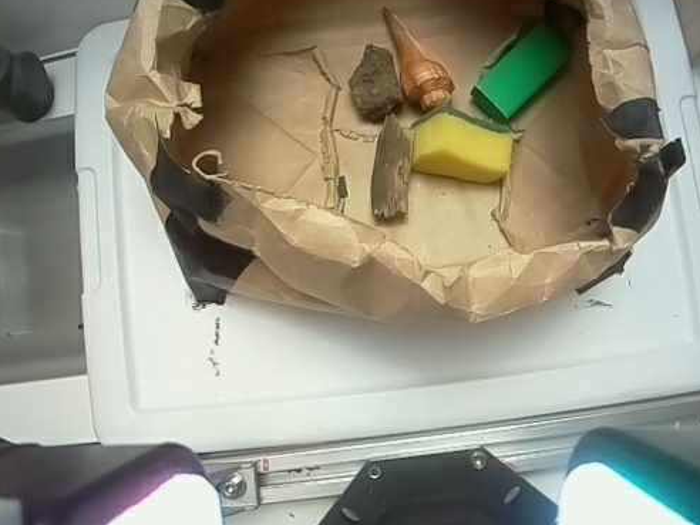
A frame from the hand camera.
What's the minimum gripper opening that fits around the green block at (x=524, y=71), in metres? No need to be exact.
0.03 m wide.
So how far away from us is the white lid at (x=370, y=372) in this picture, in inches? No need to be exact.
11 in or so.
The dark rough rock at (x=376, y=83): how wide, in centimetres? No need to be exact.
Approximately 3 cm.
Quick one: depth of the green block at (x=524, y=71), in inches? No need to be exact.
That's 11 in.
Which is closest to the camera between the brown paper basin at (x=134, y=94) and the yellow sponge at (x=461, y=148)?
The brown paper basin.
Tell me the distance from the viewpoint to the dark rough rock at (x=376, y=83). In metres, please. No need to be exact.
0.29 m from the camera.
